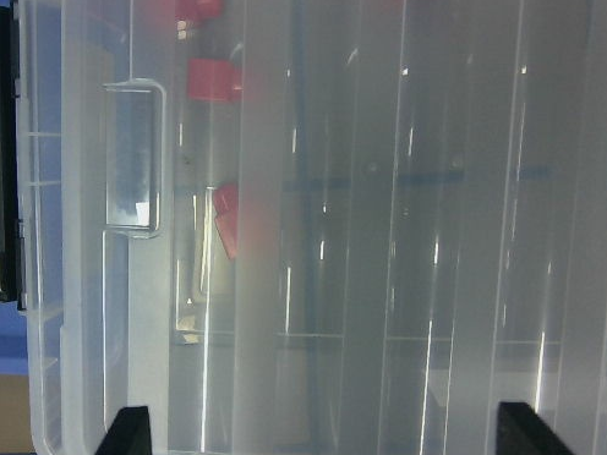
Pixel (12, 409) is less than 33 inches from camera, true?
Yes
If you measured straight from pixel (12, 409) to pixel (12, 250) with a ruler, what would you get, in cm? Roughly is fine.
24 centimetres
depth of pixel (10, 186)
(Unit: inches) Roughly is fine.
12 inches
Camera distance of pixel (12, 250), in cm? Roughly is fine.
32 centimetres
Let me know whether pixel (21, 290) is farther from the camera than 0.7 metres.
No
